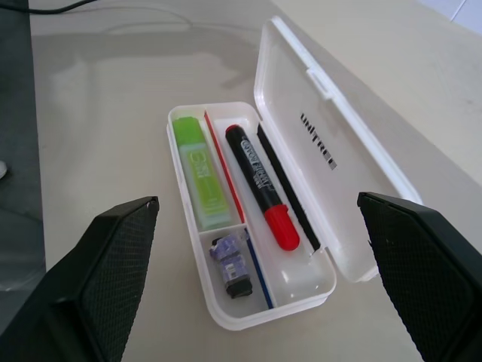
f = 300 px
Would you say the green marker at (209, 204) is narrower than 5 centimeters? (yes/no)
Yes.

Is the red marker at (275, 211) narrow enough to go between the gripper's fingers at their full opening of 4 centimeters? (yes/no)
Yes.

